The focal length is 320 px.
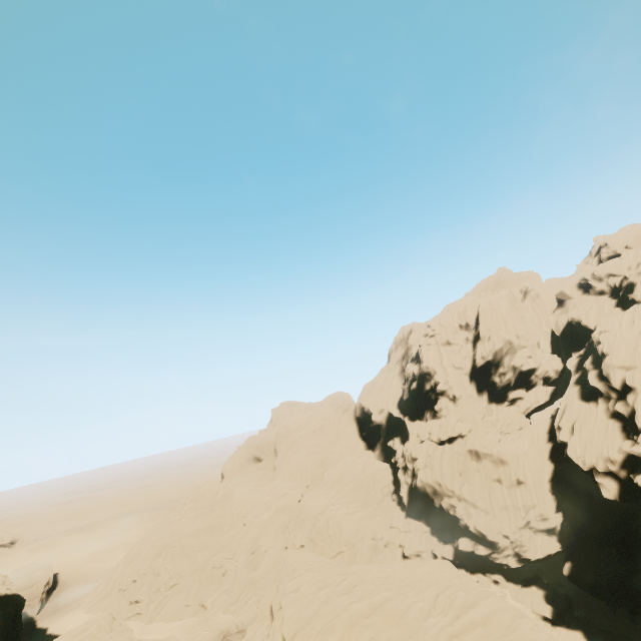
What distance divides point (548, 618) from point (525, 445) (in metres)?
19.4

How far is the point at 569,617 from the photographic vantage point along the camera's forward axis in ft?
123

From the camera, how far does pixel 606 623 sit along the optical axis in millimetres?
35219

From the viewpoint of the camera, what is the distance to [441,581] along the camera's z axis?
3200 cm

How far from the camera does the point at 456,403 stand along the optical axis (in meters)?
52.5

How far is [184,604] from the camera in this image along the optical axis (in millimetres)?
48938

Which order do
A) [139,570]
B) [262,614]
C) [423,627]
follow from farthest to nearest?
1. [139,570]
2. [262,614]
3. [423,627]

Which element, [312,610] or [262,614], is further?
[262,614]

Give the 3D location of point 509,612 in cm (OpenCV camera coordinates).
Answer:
(1727, 2670, 2931)

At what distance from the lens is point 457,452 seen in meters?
47.9

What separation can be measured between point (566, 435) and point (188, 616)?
197ft

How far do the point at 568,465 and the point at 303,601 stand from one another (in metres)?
36.7

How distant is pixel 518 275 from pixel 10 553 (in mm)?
127591

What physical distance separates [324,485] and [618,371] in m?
50.2

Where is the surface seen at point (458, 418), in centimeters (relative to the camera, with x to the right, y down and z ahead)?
(2205, 1563, 5131)

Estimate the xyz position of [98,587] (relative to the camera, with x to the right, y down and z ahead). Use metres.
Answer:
(-36.95, 44.45, 53.38)

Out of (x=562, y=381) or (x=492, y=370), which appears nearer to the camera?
(x=492, y=370)

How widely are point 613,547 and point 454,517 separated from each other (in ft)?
57.5

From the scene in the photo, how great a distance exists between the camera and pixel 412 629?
2709 cm

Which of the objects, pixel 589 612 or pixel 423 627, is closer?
pixel 423 627

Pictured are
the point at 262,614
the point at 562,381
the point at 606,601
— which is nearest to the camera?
the point at 262,614

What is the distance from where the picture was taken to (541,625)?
38188 millimetres

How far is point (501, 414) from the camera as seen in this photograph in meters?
55.4
